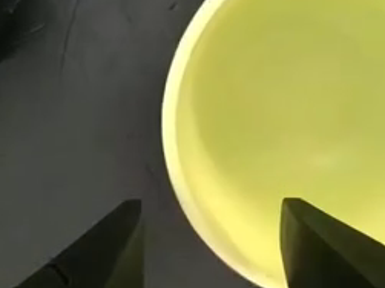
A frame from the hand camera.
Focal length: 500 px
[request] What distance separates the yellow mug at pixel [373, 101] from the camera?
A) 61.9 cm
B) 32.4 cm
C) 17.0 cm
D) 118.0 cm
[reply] C
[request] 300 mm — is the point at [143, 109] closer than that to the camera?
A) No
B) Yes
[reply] B
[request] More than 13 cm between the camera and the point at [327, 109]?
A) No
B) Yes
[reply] B
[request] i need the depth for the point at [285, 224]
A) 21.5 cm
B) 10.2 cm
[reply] B
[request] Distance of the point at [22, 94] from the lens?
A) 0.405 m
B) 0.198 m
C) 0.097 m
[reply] B
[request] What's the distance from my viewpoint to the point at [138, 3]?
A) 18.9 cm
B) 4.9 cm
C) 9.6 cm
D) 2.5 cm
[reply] A
